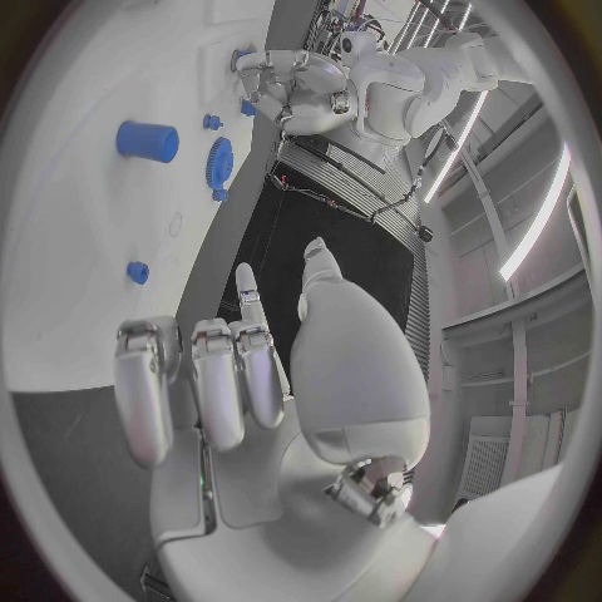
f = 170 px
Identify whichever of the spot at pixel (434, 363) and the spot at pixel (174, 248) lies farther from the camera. From the camera's viewpoint, the farther of the spot at pixel (434, 363) and the spot at pixel (174, 248) is the spot at pixel (434, 363).
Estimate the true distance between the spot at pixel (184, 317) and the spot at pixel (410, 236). From the spot at pixel (184, 317) to the spot at pixel (410, 236) it is 195.5 cm.
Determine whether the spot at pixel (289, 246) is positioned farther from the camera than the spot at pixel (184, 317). yep
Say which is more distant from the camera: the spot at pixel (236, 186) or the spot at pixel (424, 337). Of the spot at pixel (236, 186) and the spot at pixel (424, 337), the one with the larger depth is the spot at pixel (424, 337).
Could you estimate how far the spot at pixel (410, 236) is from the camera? The spot at pixel (410, 236) lies at roughly 148.9 cm from the camera.
